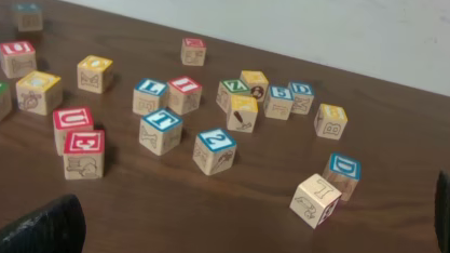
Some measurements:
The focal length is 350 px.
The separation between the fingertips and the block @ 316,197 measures 8.8 in.
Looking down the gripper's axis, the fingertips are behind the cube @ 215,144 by 8.4 in.
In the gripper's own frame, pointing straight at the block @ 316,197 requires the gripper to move down.
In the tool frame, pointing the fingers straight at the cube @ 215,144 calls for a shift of 1.6 in to the left and 4.2 in down.
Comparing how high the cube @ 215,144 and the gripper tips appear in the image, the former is higher.
